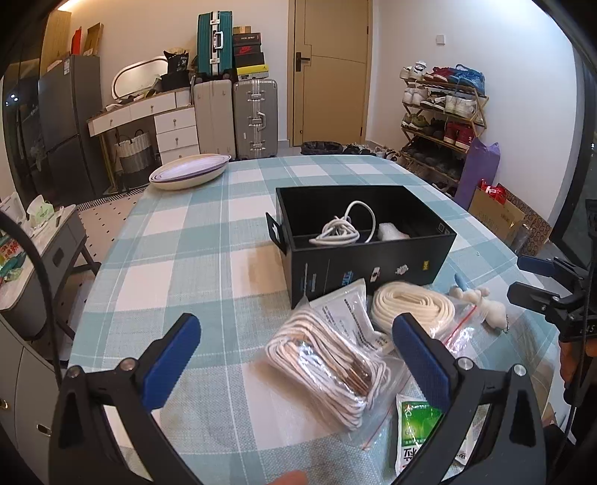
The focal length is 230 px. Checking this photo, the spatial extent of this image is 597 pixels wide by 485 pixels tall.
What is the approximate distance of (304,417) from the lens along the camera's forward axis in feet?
0.448

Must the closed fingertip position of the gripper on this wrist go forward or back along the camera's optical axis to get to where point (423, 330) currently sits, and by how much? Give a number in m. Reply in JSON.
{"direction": "back", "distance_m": 0.044}

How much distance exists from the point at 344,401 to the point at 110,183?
7.770ft

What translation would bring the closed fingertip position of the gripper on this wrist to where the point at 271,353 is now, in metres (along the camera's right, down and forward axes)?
(-0.019, 0.042, 0.024)

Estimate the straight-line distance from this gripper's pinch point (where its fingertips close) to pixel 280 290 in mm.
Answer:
109

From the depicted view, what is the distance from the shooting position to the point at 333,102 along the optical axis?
2.085 meters

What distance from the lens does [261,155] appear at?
5.869ft

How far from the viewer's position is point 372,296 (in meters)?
0.209

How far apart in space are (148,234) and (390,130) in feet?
7.884

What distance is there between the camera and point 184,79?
1.276m

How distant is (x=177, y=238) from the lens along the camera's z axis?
304 millimetres

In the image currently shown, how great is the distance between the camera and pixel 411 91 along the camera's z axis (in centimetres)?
126.0

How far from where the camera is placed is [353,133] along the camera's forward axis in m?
2.384

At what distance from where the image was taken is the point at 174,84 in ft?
4.118

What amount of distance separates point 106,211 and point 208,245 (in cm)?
172.1

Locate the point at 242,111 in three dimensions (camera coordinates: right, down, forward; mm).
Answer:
(-427, -1060, 1517)

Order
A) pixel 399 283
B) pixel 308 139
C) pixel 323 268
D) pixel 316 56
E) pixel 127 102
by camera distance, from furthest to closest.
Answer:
pixel 308 139, pixel 316 56, pixel 127 102, pixel 399 283, pixel 323 268

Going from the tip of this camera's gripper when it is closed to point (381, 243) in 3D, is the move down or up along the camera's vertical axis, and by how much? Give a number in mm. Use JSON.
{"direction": "up", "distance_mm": 39}

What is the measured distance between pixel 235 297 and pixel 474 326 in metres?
0.226

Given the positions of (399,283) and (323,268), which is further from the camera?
(399,283)

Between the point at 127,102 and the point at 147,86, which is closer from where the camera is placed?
the point at 127,102

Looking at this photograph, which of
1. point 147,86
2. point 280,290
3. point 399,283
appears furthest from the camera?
point 147,86

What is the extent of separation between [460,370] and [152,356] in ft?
0.371

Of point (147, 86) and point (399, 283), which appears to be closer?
point (399, 283)

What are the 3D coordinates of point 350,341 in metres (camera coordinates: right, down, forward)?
(0.040, 0.070, 0.158)

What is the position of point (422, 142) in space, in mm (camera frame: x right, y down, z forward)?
(1011, -854, 1510)

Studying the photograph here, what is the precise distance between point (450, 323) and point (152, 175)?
608 millimetres
